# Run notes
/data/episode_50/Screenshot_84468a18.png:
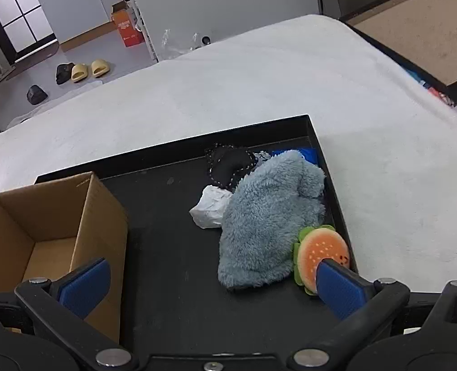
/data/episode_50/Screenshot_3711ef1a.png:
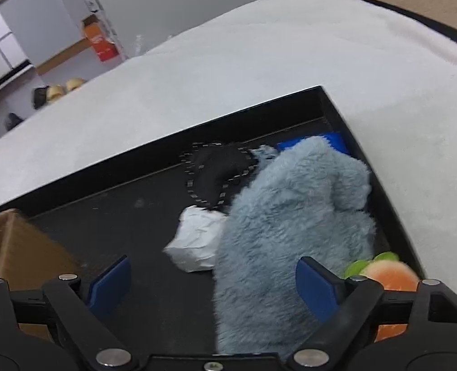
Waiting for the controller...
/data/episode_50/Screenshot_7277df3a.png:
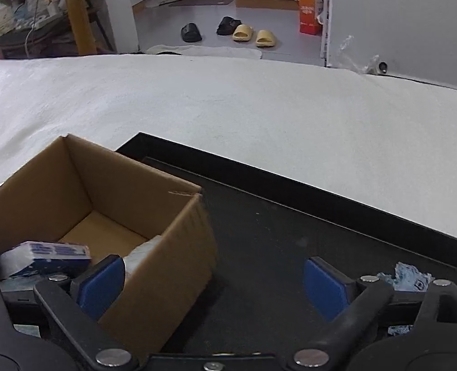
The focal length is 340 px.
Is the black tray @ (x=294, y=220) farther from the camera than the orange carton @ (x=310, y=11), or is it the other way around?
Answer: The orange carton
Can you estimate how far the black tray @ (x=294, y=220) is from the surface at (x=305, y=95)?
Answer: 261 mm
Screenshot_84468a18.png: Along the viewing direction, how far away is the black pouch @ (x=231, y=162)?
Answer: 367 mm
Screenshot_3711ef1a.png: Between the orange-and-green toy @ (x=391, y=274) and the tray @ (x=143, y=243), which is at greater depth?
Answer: The tray
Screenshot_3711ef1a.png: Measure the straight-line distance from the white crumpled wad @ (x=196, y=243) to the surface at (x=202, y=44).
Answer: 391 mm
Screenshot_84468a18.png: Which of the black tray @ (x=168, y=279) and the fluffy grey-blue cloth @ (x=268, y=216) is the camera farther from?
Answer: The black tray
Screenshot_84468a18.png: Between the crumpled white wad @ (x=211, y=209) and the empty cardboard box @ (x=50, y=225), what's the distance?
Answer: 203 mm
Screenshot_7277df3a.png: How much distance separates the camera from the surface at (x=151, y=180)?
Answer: 234 mm
